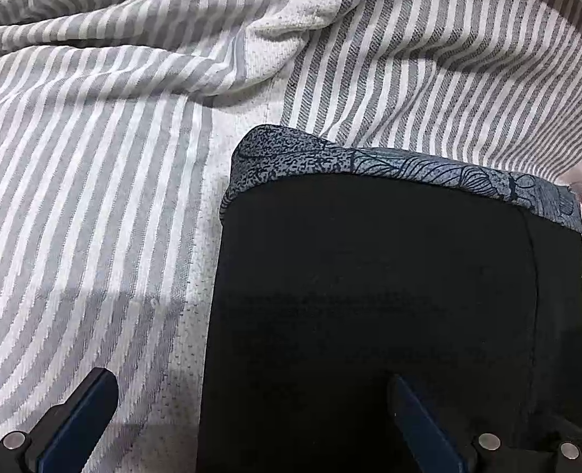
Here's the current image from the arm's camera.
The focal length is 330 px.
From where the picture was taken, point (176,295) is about 149mm away.
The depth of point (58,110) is 154mm.
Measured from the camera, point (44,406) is 103mm away.
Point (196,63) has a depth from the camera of 185mm.
